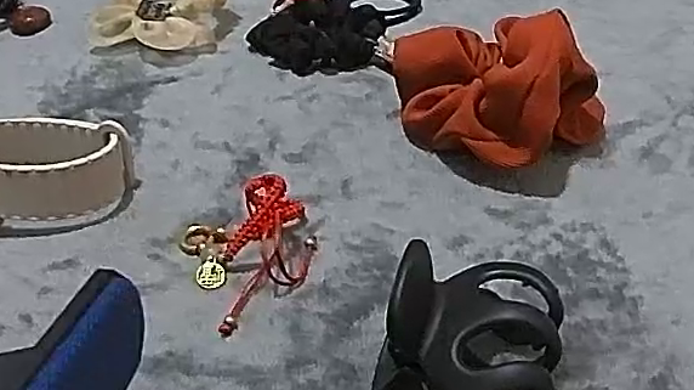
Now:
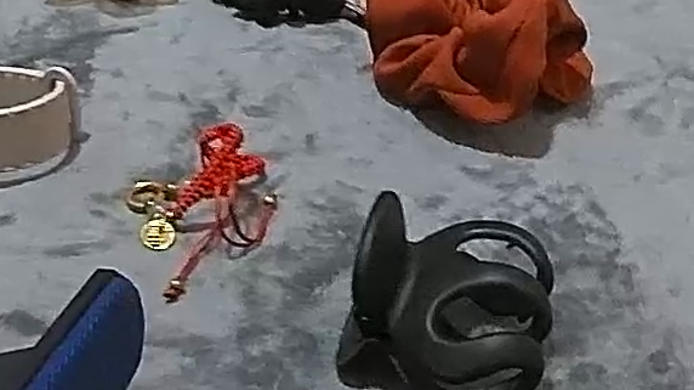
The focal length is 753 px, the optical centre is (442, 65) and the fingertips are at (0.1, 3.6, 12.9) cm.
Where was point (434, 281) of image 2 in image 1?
[459, 317]
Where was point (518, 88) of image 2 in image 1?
[535, 135]
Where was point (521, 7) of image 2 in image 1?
[536, 62]
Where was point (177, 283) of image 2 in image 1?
[230, 320]
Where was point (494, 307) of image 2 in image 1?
[512, 338]
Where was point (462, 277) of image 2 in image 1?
[482, 314]
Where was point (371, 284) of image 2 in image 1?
[404, 321]
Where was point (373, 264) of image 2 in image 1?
[404, 303]
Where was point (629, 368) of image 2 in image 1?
out of view
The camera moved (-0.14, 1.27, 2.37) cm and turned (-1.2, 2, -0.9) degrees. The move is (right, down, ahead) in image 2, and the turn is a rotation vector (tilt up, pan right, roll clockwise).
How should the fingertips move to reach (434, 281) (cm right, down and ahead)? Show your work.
Match in image 1: (459, 317)
Lens distortion: too large to triangulate
Depth by eye ≈ 16.0 cm
Right of the camera = (x - centre x) * depth / focal length = (434 - 442) * 16.0 / 753 = -0.2 cm
Down from the camera = (y - centre y) * depth / focal length = (281 - 65) * 16.0 / 753 = 4.6 cm
From the fingertips = (right, down, depth) - fingertips = (-0.2, 4.6, 16.0) - (0.1, 3.6, 12.9) = (-0.3, 1.0, 3.1) cm
Between the fingers? no
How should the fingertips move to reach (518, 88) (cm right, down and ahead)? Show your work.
Match in image 1: (535, 135)
Lens distortion: small
Corrected for the turn = (535, 135) rotated by (1.2, -2, 0.9) degrees = (507, 120)
Disparity in y = 120 - 88 = 32 px
Pixels from centre = 120 - 65 = 55 px
Depth = (focal length * move down - pixels from centre * move ahead) / disparity = (753 * 1.27 - 55 * 2.37) / 32 = (956.31 - 130.35) / 32 = 825.96 / 32 = 25.8 cm
Right of the camera = (x - centre x) * depth / focal length = (518 - 442) * 25.8 / 753 = 2.6 cm
Down from the camera = (y - centre y) * depth / focal length = (88 - 65) * 25.8 / 753 = 0.8 cm
From the fingertips = (right, down, depth) - fingertips = (2.6, 0.8, 25.8) - (0.1, 3.6, 12.9) = (2.5, -2.8, 12.9) cm
Between the fingers? no
